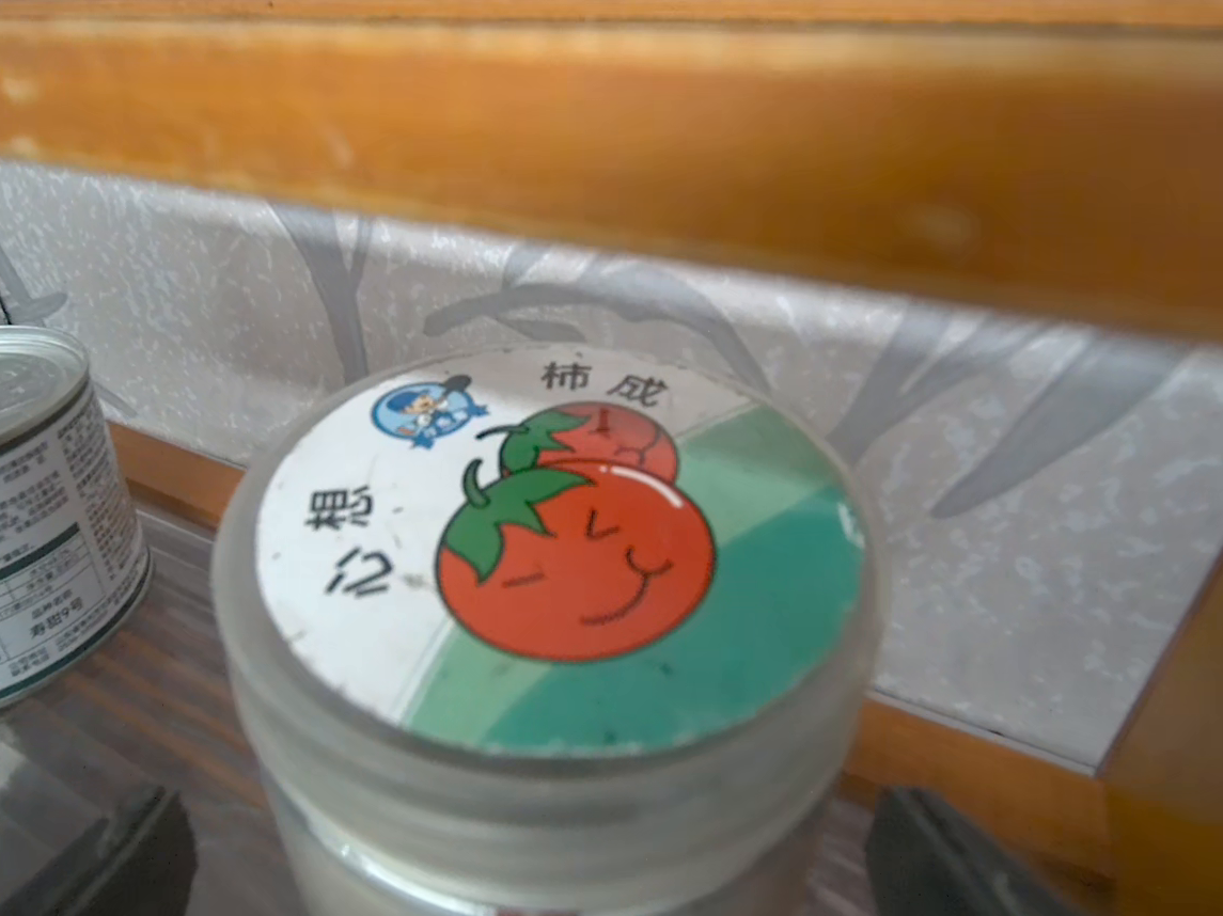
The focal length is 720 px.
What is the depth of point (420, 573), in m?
0.083
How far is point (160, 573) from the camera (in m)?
0.211
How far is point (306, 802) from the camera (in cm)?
7.7
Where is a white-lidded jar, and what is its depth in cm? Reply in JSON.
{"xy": [546, 610], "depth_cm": 7.8}
